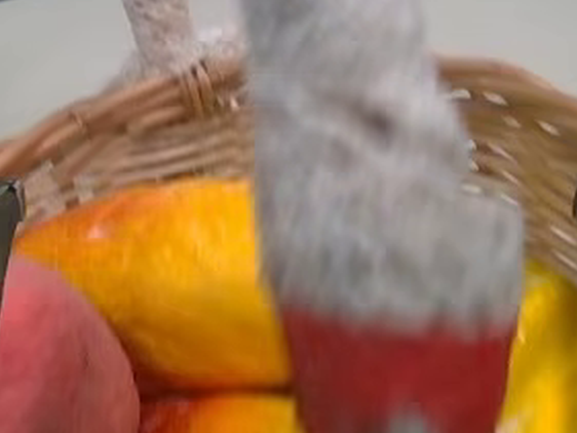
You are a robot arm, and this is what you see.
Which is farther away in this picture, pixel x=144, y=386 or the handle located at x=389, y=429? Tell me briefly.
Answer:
I think pixel x=144, y=386.
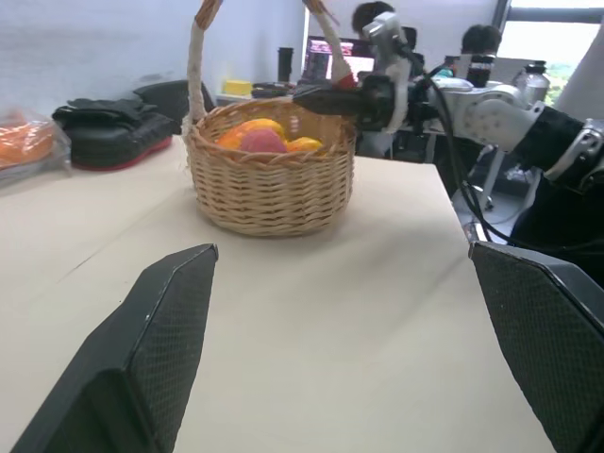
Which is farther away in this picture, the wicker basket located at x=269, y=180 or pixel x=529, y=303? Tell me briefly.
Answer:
I think the wicker basket located at x=269, y=180.
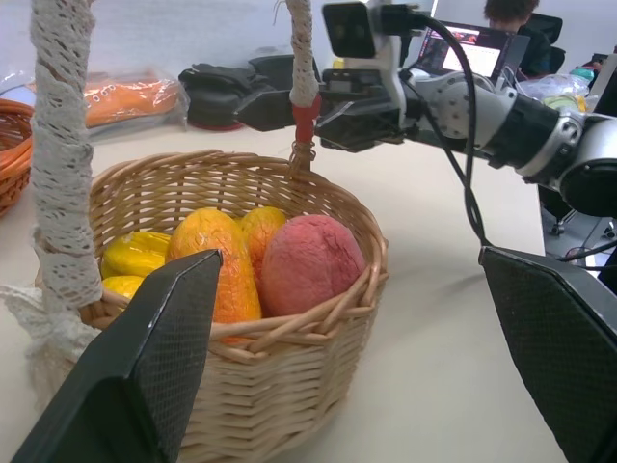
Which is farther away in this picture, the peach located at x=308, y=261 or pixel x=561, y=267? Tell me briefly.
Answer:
I think the peach located at x=308, y=261.
